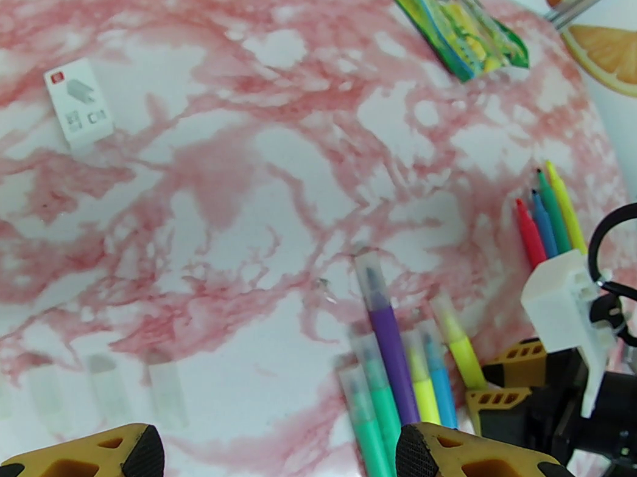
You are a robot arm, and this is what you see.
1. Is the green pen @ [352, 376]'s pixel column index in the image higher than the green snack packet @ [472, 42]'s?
no
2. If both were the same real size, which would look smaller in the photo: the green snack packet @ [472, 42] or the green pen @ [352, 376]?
the green snack packet
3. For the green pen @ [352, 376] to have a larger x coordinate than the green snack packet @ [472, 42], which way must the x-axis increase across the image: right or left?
left
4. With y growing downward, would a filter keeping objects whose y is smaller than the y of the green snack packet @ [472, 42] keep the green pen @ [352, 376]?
no
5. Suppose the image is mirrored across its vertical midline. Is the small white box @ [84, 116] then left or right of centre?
right
